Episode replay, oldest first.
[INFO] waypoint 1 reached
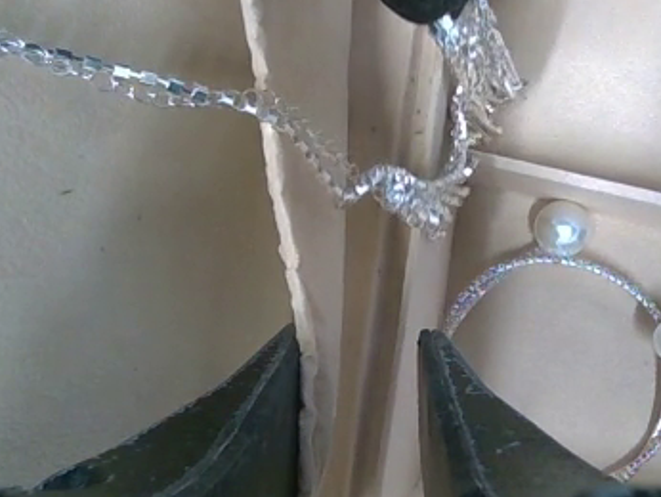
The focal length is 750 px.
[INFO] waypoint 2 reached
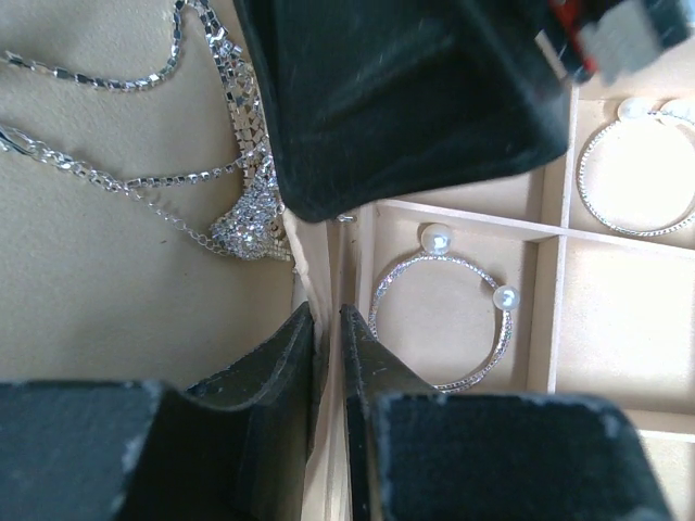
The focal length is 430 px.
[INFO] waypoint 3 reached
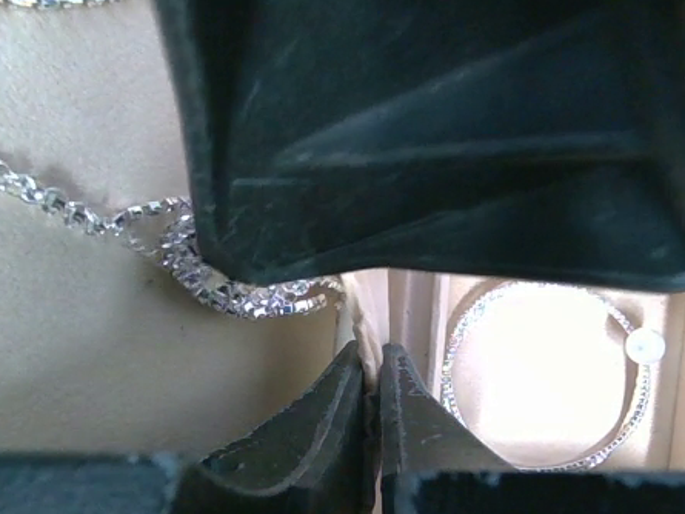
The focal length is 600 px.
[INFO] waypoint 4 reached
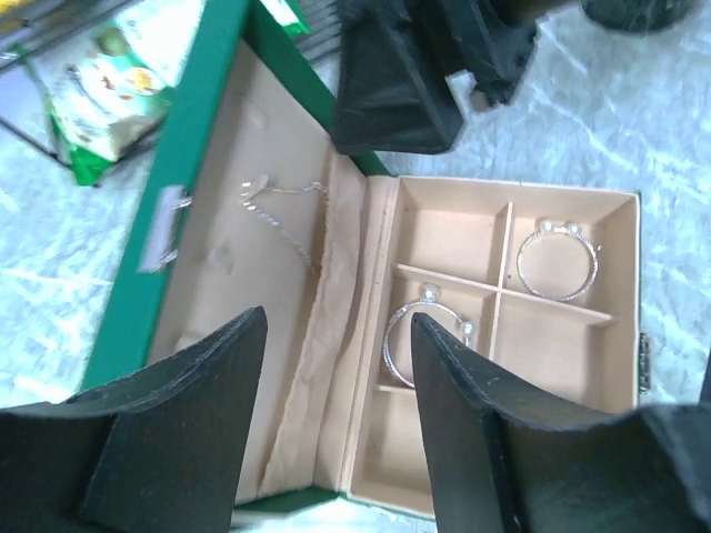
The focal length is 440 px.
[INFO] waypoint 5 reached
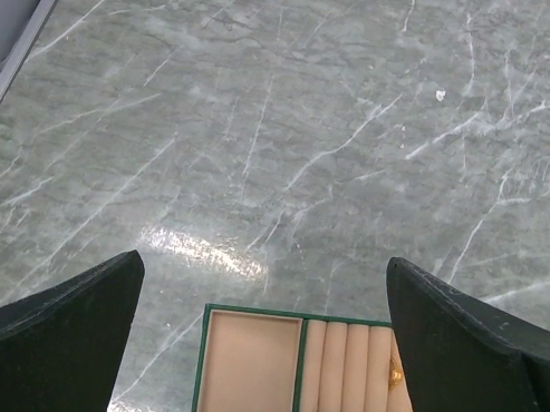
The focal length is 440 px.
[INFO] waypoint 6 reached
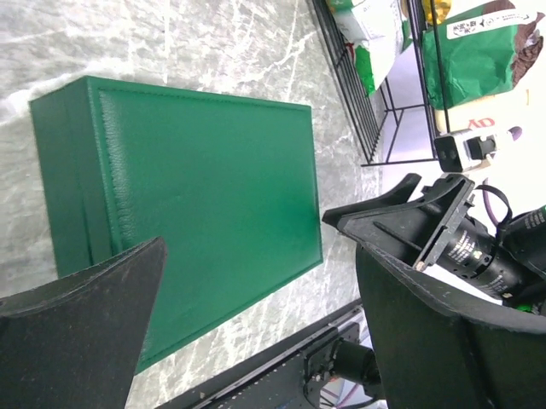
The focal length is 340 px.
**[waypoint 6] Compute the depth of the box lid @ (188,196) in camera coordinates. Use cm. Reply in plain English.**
The box lid @ (188,196) appears at a camera distance of 22.1 centimeters.

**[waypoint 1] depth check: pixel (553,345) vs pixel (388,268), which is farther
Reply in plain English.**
Between pixel (553,345) and pixel (388,268), the object deeper in the scene is pixel (553,345).

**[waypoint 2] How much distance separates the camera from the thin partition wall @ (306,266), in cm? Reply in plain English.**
The camera's distance to the thin partition wall @ (306,266) comes out to 13.2 centimeters.

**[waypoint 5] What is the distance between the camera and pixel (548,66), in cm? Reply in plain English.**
In camera coordinates, pixel (548,66) has a depth of 39.2 centimeters.

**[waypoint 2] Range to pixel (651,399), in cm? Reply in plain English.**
The estimated depth of pixel (651,399) from the camera is 19.4 centimeters.

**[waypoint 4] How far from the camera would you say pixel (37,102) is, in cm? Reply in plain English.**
The z-distance from the camera to pixel (37,102) is 44.9 centimeters.

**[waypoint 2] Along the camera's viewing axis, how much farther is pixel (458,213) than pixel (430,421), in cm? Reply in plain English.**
The front-to-back separation from pixel (430,421) back to pixel (458,213) is 17.2 centimeters.

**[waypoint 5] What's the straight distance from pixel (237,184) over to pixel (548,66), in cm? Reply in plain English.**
The 3D distance between pixel (237,184) and pixel (548,66) comes to 30.4 centimeters.

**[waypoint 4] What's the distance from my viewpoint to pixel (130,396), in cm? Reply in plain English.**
The camera's distance to pixel (130,396) comes out to 7.6 centimeters.

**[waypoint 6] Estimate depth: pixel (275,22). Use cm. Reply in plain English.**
The camera's distance to pixel (275,22) comes out to 43.8 centimeters.

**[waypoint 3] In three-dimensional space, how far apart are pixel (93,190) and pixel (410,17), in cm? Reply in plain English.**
distance from pixel (93,190) to pixel (410,17) is roughly 6.0 centimeters

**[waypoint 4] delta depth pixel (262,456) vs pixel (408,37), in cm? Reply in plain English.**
Pixel (262,456) is farther from the camera than pixel (408,37) by 7.5 centimeters.

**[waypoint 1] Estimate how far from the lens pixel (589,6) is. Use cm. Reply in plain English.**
The distance from the camera to pixel (589,6) is 21.7 centimeters.

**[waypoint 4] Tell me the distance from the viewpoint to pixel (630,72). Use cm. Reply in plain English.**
The camera sees pixel (630,72) at a depth of 38.1 centimeters.

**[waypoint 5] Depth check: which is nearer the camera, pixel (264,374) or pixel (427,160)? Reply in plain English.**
Between pixel (264,374) and pixel (427,160), the one closer to the camera is pixel (264,374).

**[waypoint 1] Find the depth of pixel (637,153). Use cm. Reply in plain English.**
The camera sees pixel (637,153) at a depth of 20.9 centimeters.

